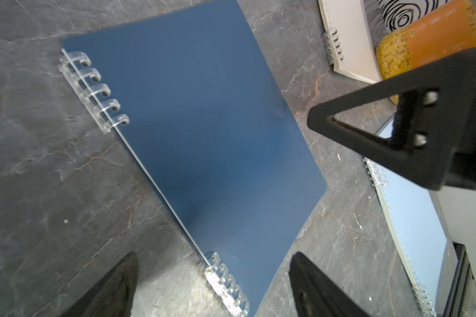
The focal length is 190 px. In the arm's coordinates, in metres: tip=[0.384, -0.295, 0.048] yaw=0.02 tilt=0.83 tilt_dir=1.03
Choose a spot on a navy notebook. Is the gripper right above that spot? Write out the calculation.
Navy notebook: pixel (170, 79)
Going straight down, the gripper lands at: (187, 241)
Gap right in the image ≈ -0.017 m
Gap up in the image ≈ 0.110 m
Image right, in the arm's axes = (cos(yaw), sin(yaw)) = (cos(0.02), sin(0.02)) = (1.000, 0.020)
Image up, in the arm's axes = (-sin(yaw), cos(yaw)) = (-0.020, 1.000)
Move = gap right · image right + gap up · image up = -0.017 · (1.000, 0.020) + 0.110 · (-0.020, 1.000) = (-0.019, 0.110) m
Target = tip + move = (0.384, -0.295) + (-0.019, 0.110) = (0.365, -0.185) m
Distance to move = √((-0.019)² + 0.110²) = 0.112 m
Lined up (within 0.02 m)? 0.112 ≥ 0.02, so no
